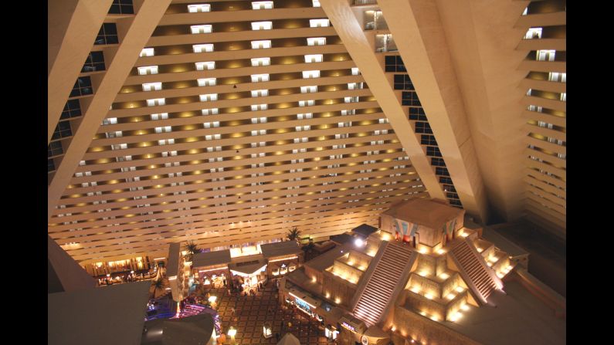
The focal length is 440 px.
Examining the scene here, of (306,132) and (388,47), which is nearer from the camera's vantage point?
(388,47)

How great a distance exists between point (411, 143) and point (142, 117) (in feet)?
67.5

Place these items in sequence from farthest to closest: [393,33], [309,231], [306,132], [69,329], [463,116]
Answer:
[309,231] → [306,132] → [463,116] → [393,33] → [69,329]

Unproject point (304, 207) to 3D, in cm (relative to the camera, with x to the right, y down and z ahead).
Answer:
(-22, 328, 4156)

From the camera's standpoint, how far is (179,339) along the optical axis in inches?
977

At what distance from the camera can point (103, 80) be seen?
84.4 ft

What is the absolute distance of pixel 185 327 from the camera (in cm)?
2617

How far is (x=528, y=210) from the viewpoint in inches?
1444

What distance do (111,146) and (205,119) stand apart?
7.69 meters

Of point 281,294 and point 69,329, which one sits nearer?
point 69,329

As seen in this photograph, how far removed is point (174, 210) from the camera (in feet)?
127

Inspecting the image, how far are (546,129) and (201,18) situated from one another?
2273 centimetres

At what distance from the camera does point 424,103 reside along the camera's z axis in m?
28.6

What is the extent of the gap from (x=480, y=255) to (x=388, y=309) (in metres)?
8.29

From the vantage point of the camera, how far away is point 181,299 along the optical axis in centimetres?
3428

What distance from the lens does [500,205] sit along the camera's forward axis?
37.2 meters

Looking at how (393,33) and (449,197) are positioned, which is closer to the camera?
(393,33)

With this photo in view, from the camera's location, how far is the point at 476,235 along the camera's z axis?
34.0 m

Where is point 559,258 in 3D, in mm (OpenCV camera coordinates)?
(19254, 6536, 33531)

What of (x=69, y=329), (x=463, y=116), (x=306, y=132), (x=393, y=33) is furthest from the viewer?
(x=306, y=132)

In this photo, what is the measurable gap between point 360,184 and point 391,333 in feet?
50.5

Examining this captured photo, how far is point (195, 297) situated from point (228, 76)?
18275 mm

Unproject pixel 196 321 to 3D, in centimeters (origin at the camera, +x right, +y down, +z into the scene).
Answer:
(-681, 919, 2711)
